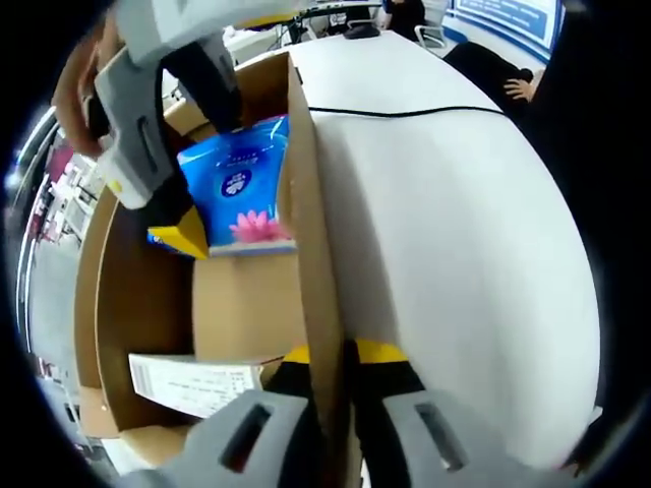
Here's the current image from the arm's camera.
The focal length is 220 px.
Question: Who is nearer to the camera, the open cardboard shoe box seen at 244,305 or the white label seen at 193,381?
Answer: The white label, by the look of it.

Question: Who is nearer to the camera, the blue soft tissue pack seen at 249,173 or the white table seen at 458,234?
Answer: The blue soft tissue pack, by the look of it.

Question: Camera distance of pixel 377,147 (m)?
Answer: Depth: 0.183m.

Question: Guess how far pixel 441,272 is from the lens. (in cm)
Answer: About 13.4cm from the camera.

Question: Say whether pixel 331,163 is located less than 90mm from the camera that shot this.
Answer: No

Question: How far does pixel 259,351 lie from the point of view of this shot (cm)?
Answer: Somewhere near 12.5cm.

